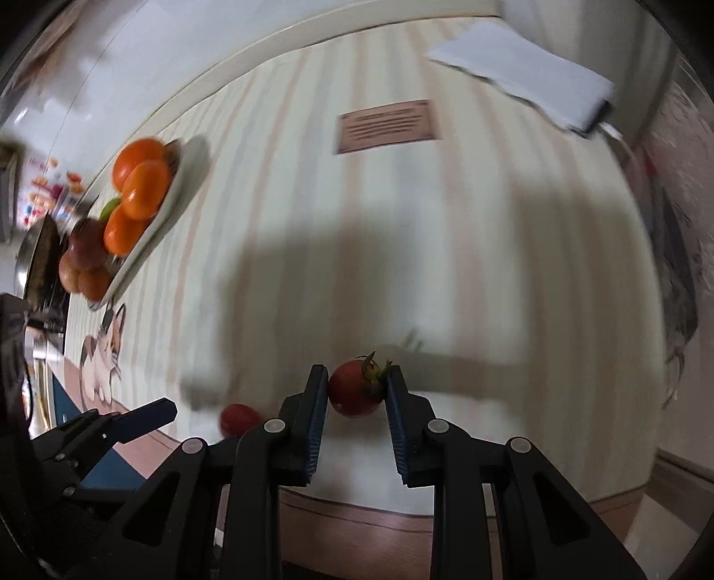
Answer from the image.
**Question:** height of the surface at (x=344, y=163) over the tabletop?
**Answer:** ~0.0 cm

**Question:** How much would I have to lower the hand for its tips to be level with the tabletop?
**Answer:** ~2.2 cm

